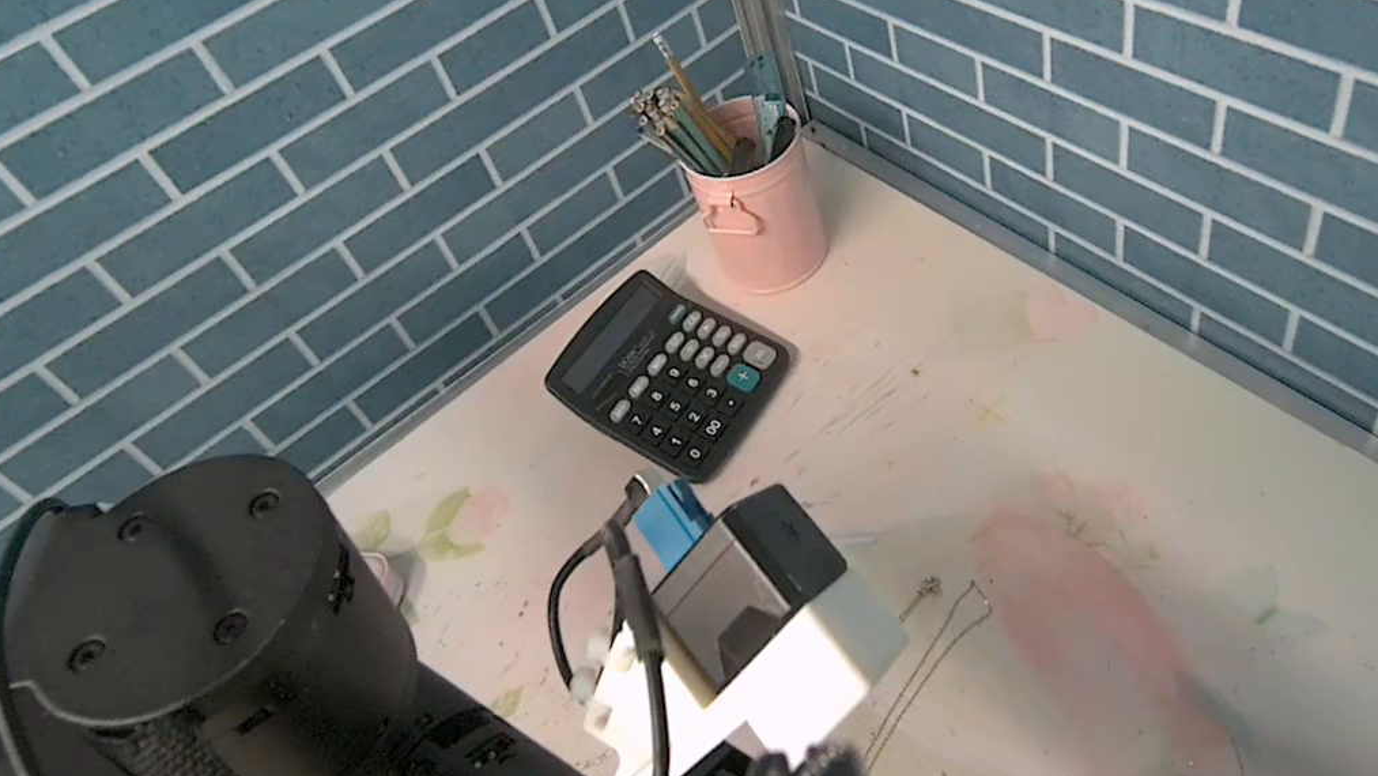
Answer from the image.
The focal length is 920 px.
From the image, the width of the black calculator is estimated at 14.9 cm.
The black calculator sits 67.6 cm from the camera.
